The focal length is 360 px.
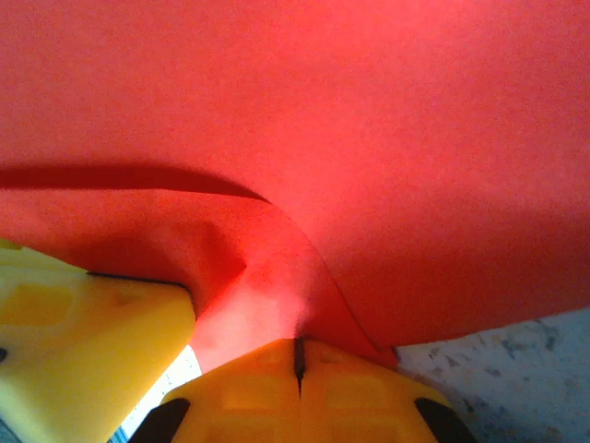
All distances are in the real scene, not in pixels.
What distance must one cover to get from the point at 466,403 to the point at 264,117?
6.6 cm

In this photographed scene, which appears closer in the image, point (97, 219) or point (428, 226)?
point (428, 226)

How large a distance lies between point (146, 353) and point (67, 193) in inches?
1.58

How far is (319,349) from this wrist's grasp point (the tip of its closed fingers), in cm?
1.3

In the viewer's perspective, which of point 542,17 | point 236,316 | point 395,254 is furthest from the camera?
point 236,316

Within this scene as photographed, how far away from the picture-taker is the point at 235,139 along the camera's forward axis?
0.252ft

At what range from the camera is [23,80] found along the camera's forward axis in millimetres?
81

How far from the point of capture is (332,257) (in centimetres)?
7.6

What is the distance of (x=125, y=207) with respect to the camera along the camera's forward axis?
0.272 ft

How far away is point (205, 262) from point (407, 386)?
5.1 centimetres

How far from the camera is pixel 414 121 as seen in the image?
0.057m

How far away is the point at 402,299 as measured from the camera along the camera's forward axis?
70mm

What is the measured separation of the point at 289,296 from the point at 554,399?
5.3cm

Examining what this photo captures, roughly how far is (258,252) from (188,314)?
0.072ft

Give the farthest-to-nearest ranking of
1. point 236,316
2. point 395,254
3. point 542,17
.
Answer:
1. point 236,316
2. point 395,254
3. point 542,17

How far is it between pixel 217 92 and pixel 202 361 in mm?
89

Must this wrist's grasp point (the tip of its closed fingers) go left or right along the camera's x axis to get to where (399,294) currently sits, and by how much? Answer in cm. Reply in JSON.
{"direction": "right", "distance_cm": 1.9}

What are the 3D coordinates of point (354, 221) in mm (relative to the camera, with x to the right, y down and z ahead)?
(11, -1, 70)

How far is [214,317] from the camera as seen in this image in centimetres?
10.7

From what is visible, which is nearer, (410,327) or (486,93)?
(486,93)

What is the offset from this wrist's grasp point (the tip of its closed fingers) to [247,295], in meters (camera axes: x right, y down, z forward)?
(-0.014, -0.016, 0.002)

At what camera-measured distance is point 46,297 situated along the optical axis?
6.9 cm

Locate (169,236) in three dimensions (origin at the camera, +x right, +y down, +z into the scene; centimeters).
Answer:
(-3.0, 0.3, 8.5)

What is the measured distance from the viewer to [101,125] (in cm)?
8.2

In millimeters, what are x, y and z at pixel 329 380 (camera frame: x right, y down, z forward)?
(6, 30, 70)

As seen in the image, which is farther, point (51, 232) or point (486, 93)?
point (51, 232)
